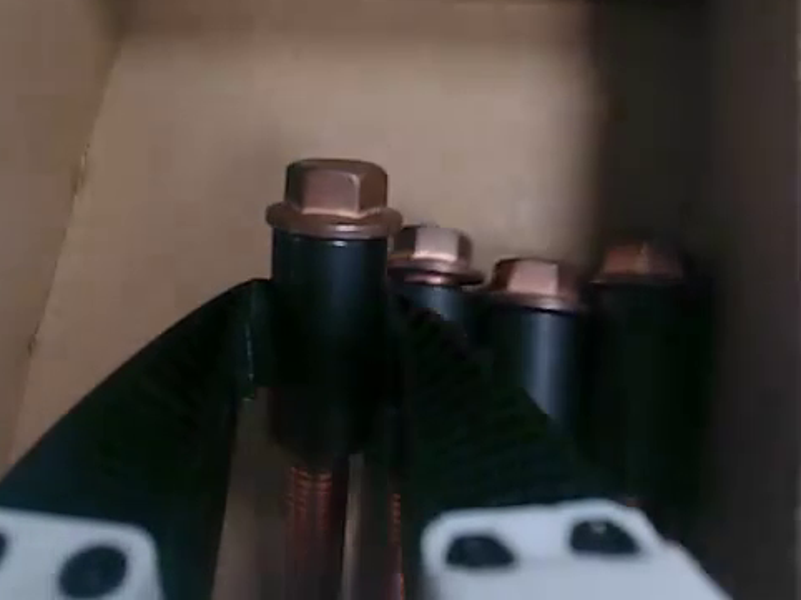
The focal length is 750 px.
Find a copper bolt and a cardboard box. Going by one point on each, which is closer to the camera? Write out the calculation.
Copper bolt: pixel (336, 196), depth: about 12.6 cm
Cardboard box: pixel (564, 25), depth: about 17.0 cm
Depths: 12.6 < 17.0
Closer to the camera: copper bolt
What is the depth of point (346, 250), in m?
0.12
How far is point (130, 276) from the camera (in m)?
0.18
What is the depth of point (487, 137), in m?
0.17
